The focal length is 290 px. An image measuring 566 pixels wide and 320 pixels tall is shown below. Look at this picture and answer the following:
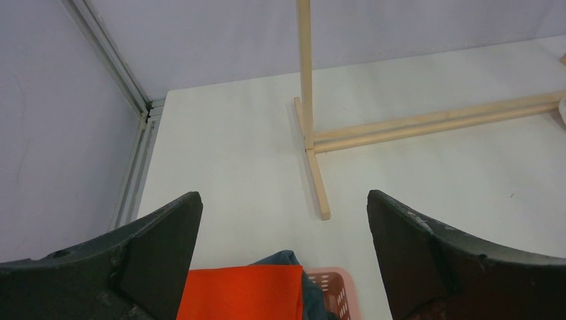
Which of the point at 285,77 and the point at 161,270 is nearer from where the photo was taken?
the point at 161,270

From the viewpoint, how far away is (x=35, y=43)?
414 millimetres

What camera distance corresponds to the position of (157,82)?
663 millimetres

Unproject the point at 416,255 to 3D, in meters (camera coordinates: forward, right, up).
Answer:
(0.093, 0.042, -0.031)

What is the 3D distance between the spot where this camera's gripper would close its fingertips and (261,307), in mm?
172

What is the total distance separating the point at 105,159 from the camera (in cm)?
53.2

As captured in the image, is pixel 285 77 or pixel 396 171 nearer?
pixel 396 171

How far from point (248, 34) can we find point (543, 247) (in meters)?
0.613

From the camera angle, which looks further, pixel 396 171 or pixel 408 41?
pixel 408 41

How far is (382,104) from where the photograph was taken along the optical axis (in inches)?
23.25

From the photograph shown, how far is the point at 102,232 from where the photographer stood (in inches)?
19.56

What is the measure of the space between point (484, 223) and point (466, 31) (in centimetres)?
46.8

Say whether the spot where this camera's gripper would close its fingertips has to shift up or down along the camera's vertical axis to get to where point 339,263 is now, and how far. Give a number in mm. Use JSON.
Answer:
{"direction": "down", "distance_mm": 124}

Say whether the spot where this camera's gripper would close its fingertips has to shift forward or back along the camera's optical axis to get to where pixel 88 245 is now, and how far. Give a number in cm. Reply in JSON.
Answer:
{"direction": "back", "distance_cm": 6.7}

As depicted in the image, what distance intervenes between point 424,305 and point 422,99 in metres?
0.582

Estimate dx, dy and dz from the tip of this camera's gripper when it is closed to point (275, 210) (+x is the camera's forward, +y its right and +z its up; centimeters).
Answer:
(31.3, -1.8, -6.0)

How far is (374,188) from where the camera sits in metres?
0.470

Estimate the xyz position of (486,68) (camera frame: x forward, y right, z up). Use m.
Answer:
(0.633, 0.440, 0.206)

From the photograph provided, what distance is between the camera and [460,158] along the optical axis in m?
0.491

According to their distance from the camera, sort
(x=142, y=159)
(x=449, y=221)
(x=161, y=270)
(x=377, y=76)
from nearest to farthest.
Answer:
(x=161, y=270)
(x=449, y=221)
(x=142, y=159)
(x=377, y=76)

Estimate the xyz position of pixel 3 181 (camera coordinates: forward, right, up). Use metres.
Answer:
(0.343, -0.340, -0.025)

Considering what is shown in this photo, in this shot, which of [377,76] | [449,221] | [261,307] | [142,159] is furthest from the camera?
[377,76]

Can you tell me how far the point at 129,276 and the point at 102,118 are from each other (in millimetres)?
561

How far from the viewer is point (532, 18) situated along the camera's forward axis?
64.6 centimetres

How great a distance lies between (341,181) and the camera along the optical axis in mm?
485

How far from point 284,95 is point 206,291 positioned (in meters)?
0.453

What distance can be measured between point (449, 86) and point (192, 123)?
1.800ft
